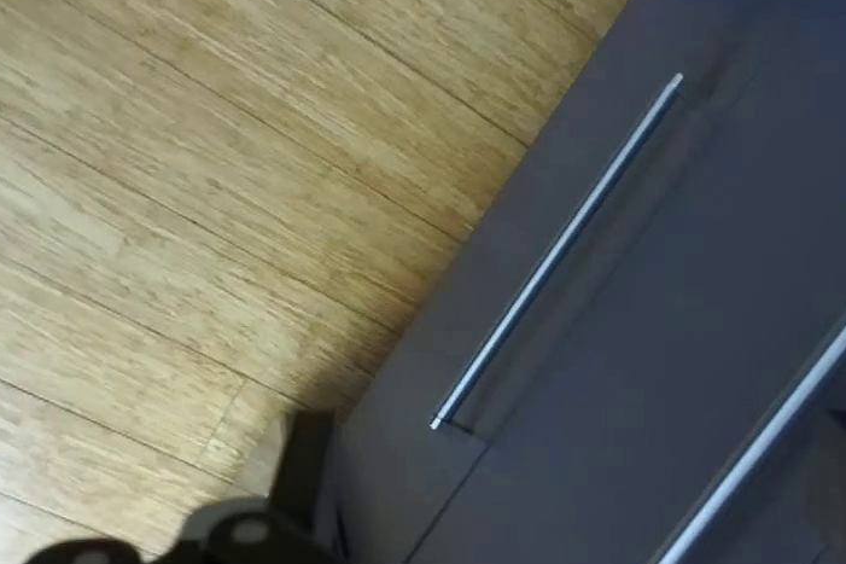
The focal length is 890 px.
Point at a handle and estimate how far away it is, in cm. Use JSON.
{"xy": [472, 372], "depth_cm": 71.3}
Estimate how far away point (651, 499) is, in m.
0.506
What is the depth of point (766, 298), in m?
0.503
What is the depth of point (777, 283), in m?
0.502
